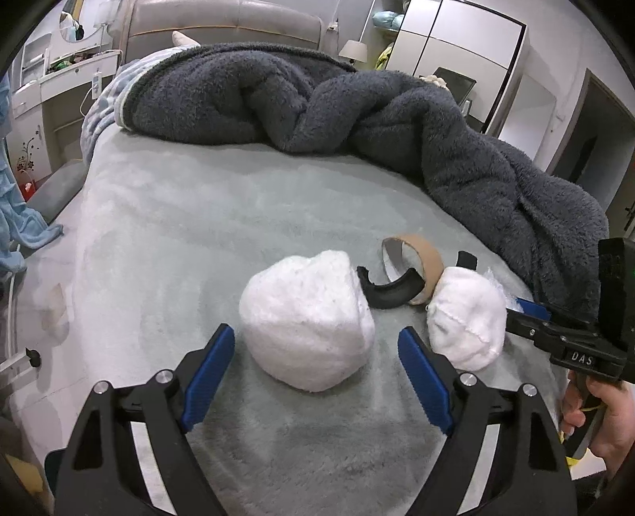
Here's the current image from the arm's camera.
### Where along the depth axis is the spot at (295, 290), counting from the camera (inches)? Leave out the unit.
4.2

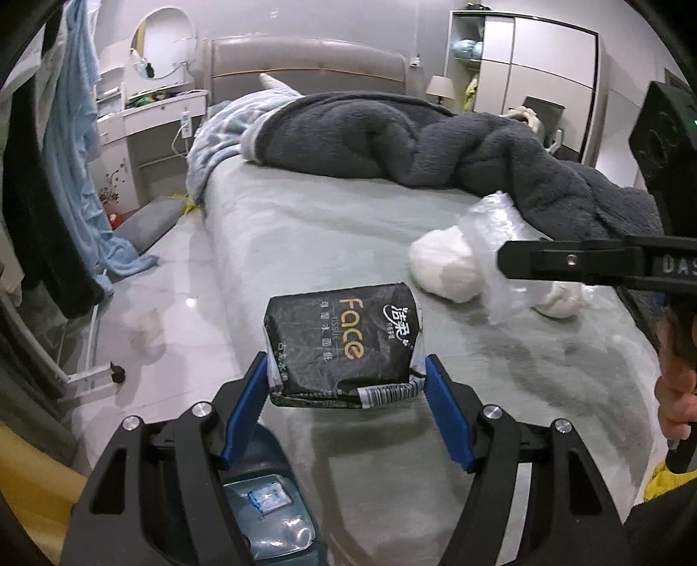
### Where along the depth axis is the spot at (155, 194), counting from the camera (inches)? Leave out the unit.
53.9

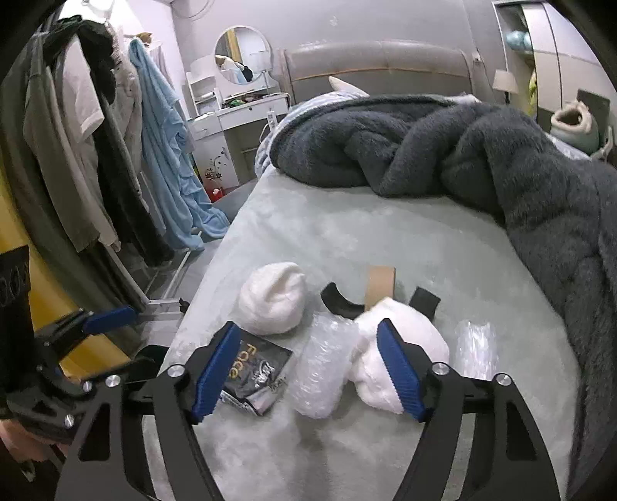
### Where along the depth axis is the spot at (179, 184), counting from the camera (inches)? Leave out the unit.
41.8

